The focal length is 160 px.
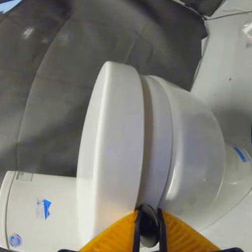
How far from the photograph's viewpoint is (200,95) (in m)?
0.647

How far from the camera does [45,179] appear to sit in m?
0.483

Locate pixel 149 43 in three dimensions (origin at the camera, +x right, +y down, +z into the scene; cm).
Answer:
(8.7, -42.7, 64.3)

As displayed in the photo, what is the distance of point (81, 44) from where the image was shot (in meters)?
0.598

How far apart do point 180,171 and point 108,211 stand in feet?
0.251

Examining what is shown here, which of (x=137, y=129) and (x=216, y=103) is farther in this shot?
(x=216, y=103)

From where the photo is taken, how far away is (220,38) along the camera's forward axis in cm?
58.8

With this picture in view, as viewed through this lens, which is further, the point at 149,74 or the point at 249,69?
the point at 149,74

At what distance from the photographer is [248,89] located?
1.383ft

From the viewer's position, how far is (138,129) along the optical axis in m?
0.133

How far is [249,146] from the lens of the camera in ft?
1.238

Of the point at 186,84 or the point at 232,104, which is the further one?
the point at 186,84

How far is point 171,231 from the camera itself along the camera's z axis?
0.090m

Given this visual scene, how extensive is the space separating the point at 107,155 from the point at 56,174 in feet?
2.243

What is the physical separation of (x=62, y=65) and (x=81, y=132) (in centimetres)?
34.2

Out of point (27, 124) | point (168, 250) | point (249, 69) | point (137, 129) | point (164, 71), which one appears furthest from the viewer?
point (164, 71)

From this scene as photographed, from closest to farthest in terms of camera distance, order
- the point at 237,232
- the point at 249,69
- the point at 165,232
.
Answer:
the point at 165,232 < the point at 237,232 < the point at 249,69

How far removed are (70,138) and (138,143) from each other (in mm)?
602

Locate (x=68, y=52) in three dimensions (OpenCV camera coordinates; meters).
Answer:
(-0.251, -0.360, 0.595)

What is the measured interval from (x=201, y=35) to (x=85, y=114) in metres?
0.735

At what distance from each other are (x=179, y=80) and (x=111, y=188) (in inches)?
28.14

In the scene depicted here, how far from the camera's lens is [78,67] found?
2.039ft

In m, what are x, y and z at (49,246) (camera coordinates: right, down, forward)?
(-0.224, 0.339, 0.279)
